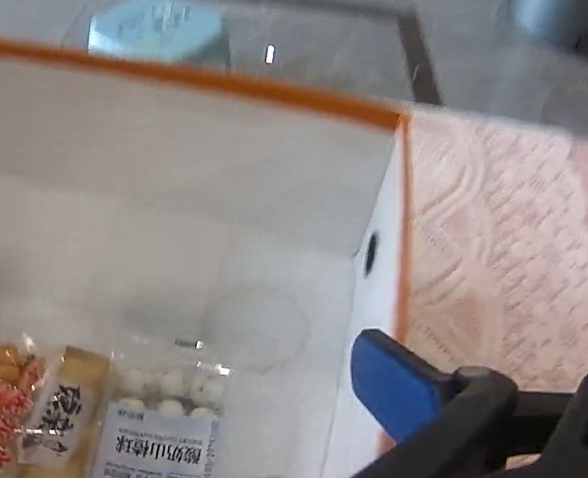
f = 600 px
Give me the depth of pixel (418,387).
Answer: About 11.0cm.
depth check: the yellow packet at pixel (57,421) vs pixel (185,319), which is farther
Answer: Pixel (185,319).
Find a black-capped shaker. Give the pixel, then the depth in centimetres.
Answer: No black-capped shaker in this image.
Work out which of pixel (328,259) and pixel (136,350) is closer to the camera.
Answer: Pixel (136,350).
